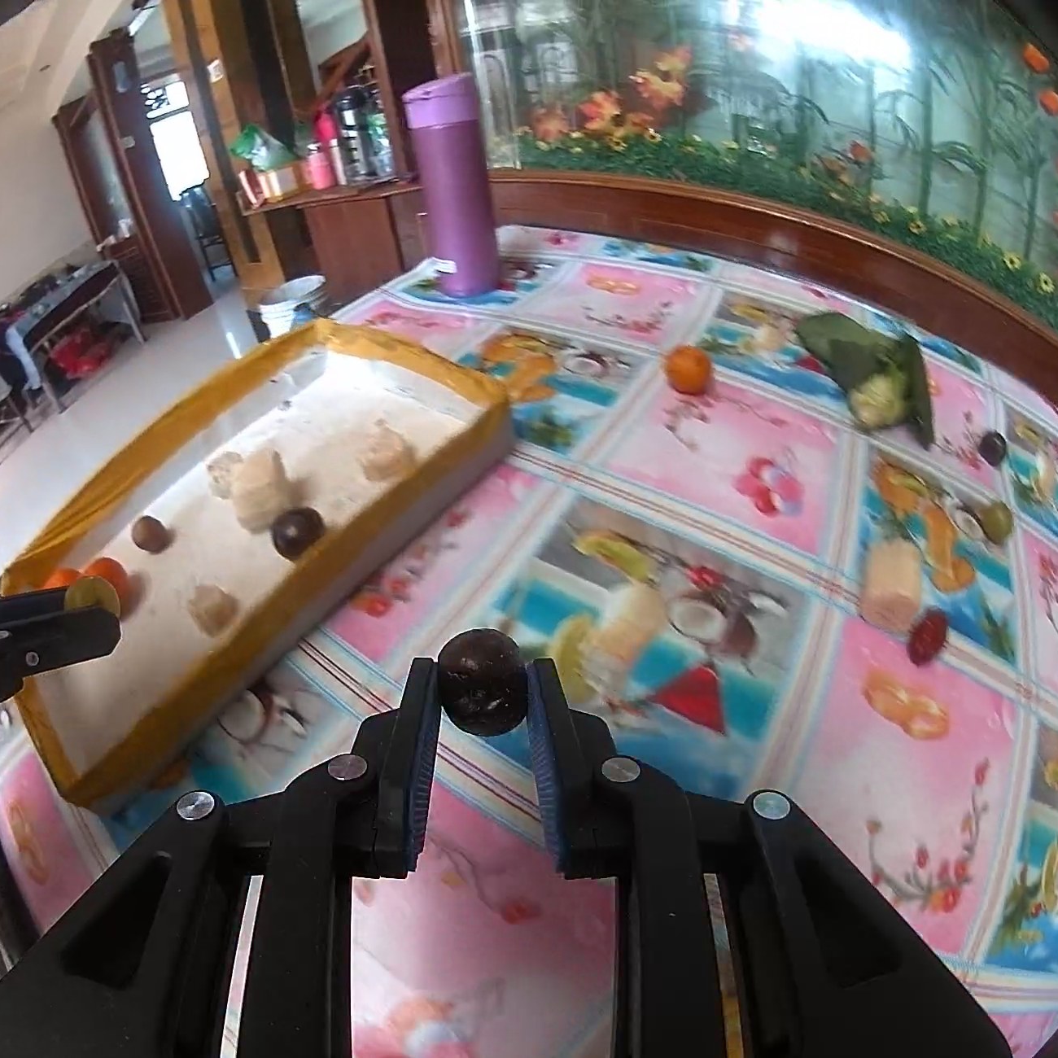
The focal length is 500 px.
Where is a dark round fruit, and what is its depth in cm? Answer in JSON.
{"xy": [483, 681], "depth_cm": 11.1}
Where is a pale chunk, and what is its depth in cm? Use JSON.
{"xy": [891, 583], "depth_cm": 15.7}
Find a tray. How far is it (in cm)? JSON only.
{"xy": [399, 505], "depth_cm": 21.6}
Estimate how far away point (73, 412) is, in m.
2.35
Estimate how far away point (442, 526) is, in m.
0.24
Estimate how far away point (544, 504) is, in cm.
24.2
